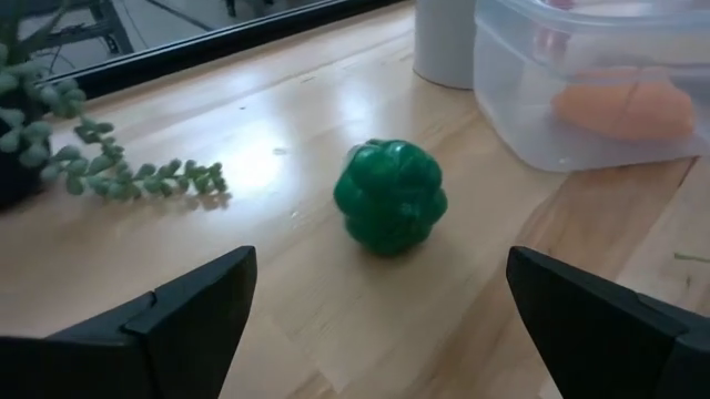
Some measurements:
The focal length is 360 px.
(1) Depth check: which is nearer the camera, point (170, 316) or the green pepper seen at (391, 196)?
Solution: point (170, 316)
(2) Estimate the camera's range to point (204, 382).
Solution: 8 cm
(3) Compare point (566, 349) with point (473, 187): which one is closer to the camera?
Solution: point (566, 349)
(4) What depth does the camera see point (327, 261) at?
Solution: 16 cm
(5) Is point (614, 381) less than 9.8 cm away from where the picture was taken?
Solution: yes
